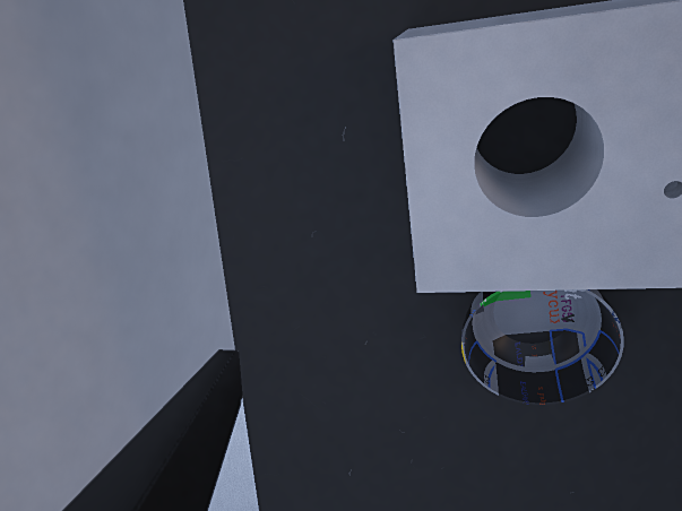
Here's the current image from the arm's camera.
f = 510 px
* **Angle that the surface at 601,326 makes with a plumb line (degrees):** 31°
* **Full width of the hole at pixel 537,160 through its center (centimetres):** 5cm
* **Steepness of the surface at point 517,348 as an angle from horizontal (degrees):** 37°
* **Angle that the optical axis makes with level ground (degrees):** 60°
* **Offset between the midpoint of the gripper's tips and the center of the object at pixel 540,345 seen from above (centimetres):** 12cm
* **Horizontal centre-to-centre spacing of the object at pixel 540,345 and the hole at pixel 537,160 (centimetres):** 12cm
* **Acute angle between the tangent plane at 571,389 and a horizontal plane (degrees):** 86°
